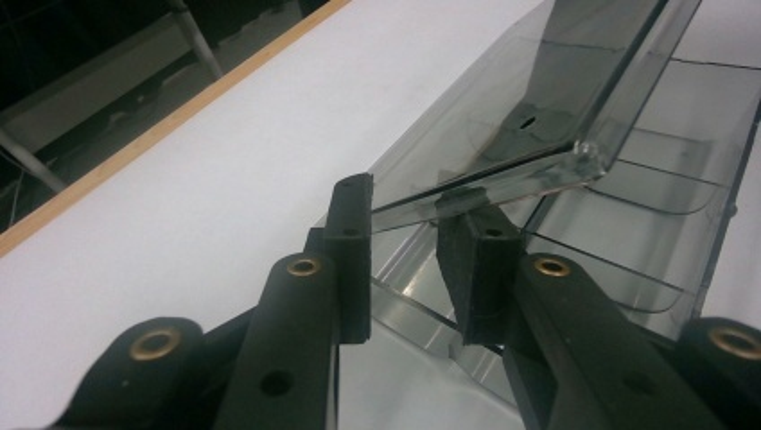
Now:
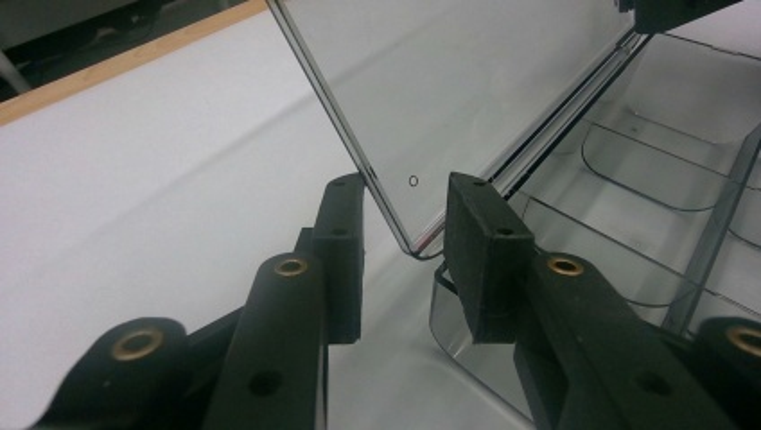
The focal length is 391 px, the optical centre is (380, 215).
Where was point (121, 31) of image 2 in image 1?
[130, 112]
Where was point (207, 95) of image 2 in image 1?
[196, 169]
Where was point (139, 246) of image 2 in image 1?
[156, 300]
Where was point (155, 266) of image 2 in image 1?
[170, 312]
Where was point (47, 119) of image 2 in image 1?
[76, 213]
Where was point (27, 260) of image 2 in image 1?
[77, 326]
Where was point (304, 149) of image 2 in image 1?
[274, 199]
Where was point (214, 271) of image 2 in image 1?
[214, 308]
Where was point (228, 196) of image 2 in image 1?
[219, 248]
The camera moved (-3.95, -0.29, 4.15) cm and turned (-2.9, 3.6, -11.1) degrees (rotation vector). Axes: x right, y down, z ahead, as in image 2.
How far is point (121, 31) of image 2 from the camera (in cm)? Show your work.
In image 1: (130, 112)
Lens distortion: small
Corrected for the turn = (130, 112) rotated by (2.9, -3.6, 11.1) degrees = (117, 34)
Shift in x = 117 - 121 = -4 px, too small to triangulate
Estimated depth ~ 165.3 cm
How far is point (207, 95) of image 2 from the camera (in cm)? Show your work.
In image 1: (196, 169)
Lens distortion: small
Corrected for the turn = (196, 169) rotated by (2.9, -3.6, 11.1) degrees = (178, 109)
Shift in x = 178 - 207 = -29 px
Pixels from centre = 178 - 380 = -202 px
Depth = (focal length * move right - pixels from centre * move ahead) / shift = (391 * (-3.95) - (-202) * 4.15) / (-29) = (-1544.45 - (-838.3)) / (-29) = -706.15 / (-29) = 24.3 cm
